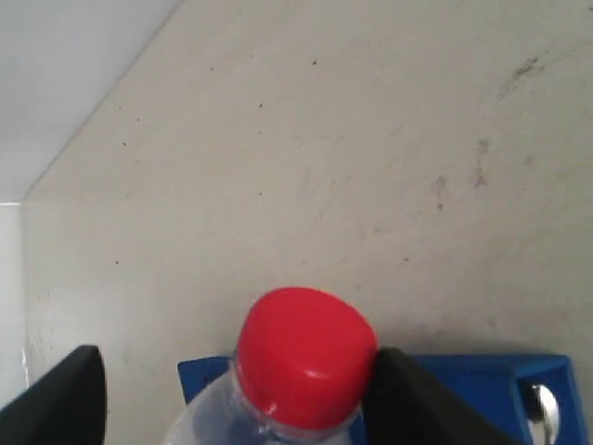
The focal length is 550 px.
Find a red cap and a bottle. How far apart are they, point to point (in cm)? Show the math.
Red cap: pixel (306, 346), depth ≈ 10.8 cm
Bottle: pixel (287, 369), depth ≈ 10.5 cm
Gap across the image ≈ 0.6 cm
Depth gap = 10.8 - 10.5 = 0.3 cm
Distance = sqrt(gap across the image^2 + depth gap^2) = sqrt(0.6^2 + 0.3^2) = 0.7 cm
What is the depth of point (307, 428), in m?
0.108
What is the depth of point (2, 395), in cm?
83.9
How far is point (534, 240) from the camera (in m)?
0.139
